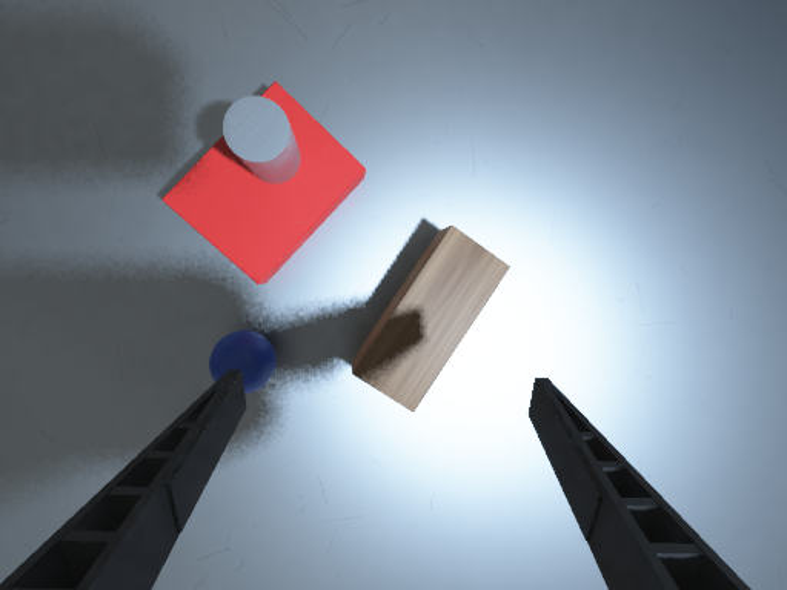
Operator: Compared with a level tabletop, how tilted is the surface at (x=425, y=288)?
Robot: Approx. 0 degrees
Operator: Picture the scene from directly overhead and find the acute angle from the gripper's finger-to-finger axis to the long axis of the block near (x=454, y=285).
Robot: Approx. 57 degrees
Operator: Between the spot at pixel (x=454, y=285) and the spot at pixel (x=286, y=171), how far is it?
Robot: Approx. 7.7 cm
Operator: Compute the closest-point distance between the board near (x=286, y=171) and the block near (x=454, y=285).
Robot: Approx. 4.1 cm
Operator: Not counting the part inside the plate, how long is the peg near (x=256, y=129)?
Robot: Approx. 3.2 cm
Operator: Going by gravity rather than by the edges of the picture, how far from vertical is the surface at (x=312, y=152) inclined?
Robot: Approx. 90 degrees
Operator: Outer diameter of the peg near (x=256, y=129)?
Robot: Approx. 2.0 cm
